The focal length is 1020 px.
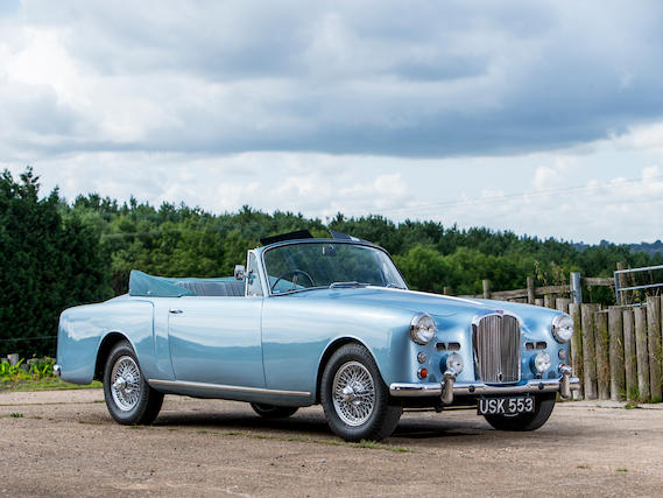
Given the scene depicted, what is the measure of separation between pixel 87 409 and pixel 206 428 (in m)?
3.15

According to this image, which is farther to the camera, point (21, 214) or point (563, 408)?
point (21, 214)

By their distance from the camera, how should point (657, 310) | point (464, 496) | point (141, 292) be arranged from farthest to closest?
point (657, 310)
point (141, 292)
point (464, 496)

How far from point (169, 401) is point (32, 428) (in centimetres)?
420

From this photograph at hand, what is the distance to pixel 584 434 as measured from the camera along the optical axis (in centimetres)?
937

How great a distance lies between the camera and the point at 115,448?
8.37 meters

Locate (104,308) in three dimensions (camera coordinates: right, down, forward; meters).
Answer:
(-2.50, 0.65, 11.20)

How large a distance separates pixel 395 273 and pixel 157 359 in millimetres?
2578

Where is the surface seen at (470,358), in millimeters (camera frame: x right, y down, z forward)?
(1135, 897, 8350)

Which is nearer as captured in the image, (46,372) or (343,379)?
(343,379)

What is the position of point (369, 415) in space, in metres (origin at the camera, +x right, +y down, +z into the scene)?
(0.31, 1.35, 8.28)

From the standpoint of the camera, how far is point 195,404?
13873mm

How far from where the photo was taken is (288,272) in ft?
32.4

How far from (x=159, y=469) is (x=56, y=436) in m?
2.63

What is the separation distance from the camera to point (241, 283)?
1180 cm

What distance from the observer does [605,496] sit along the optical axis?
5.88 metres

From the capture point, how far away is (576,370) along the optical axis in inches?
578

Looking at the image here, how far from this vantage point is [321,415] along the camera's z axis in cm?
1190

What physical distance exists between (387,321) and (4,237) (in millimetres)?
34638

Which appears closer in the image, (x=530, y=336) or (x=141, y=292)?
(x=530, y=336)

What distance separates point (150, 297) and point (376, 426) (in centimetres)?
369

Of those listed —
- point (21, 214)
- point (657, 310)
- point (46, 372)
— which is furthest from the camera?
point (21, 214)

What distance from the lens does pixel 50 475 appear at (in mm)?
6838
